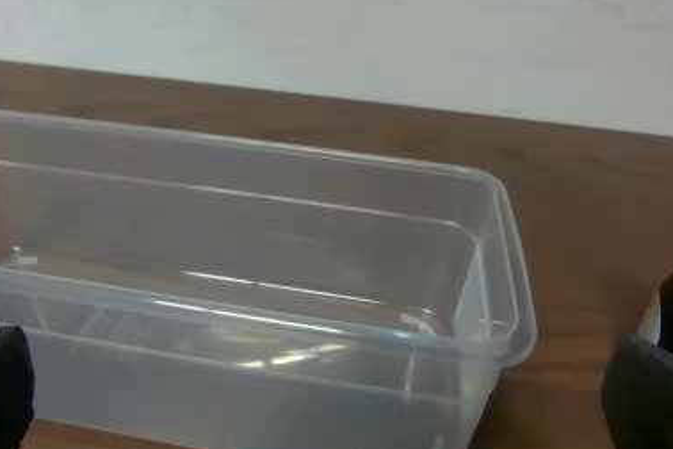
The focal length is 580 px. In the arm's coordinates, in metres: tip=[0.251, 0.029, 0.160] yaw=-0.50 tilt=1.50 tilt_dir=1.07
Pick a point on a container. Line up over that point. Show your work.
Container: at (264, 294)
Spot straight below the gripper: below the picture
Gap right in the picture ≈ -0.034 m
Gap up in the picture ≈ 0.208 m
Picture right, in the arm's axes = (cos(yaw), sin(yaw)) = (cos(-0.50), sin(-0.50)) = (0.878, -0.479)
Picture up, in the arm's axes = (-sin(yaw), cos(yaw)) = (0.479, 0.878)
Move = gap right × picture right + gap up × picture up = -0.034 × (0.878, -0.479) + 0.208 × (0.479, 0.878) = (0.070, 0.199) m
Goal = tip + move = (0.251, 0.029) + (0.070, 0.199) = (0.321, 0.228) m
Distance to move = √(0.070² + 0.199²) = 0.211 m
Already lined up (within 0.02 m)? 0.211 ≥ 0.02, so no
